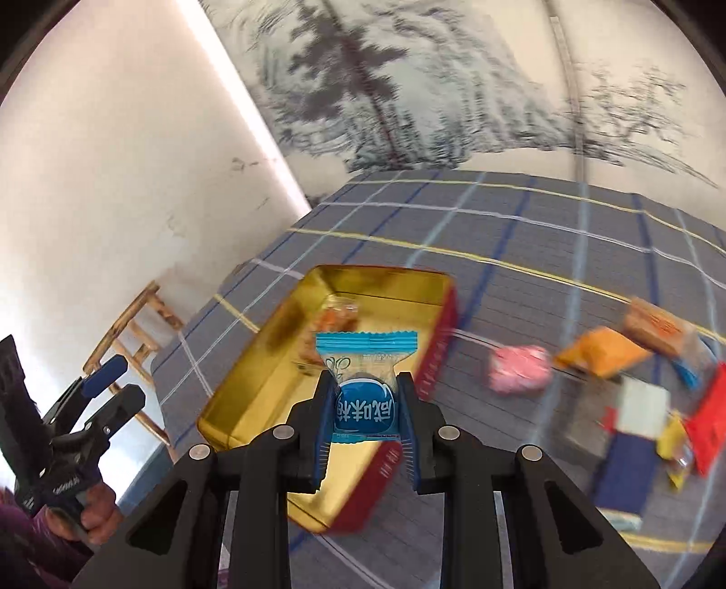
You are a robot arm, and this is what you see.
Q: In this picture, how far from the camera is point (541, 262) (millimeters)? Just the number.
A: 274
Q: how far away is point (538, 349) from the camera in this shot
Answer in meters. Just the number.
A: 0.188
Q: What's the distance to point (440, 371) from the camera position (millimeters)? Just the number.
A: 234
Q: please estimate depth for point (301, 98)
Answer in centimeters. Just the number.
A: 67.7
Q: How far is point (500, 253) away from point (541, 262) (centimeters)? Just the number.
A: 5.4
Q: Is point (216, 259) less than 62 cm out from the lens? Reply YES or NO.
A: NO
